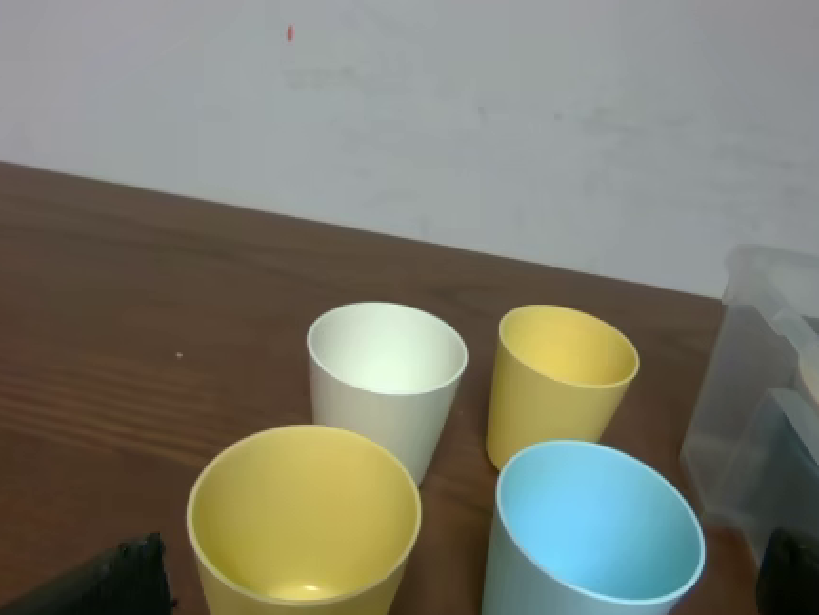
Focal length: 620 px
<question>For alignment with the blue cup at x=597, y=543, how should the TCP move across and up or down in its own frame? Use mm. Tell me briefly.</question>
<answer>Go 64 mm to the right and 126 mm down.</answer>
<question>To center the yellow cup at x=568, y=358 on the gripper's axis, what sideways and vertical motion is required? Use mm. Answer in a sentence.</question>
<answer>Move the gripper 68 mm to the right and 93 mm down.</answer>
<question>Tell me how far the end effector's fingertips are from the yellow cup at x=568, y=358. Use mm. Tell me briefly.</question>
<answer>Estimated at 273 mm.</answer>
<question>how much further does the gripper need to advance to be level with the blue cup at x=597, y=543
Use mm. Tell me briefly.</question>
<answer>Estimated 134 mm.</answer>
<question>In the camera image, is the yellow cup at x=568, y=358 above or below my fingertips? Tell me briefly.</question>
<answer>In the camera image, the yellow cup at x=568, y=358 is above the fingertips.</answer>
